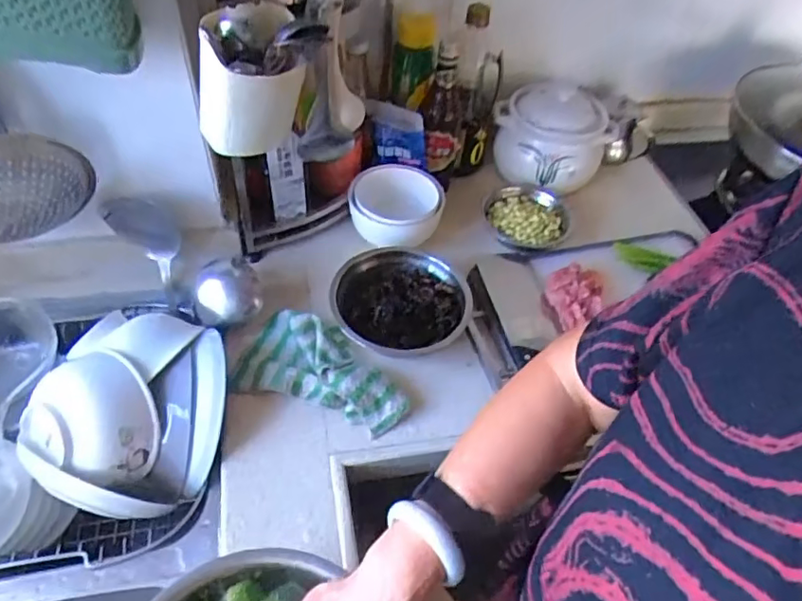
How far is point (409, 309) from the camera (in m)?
0.695
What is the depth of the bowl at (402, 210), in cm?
81.3
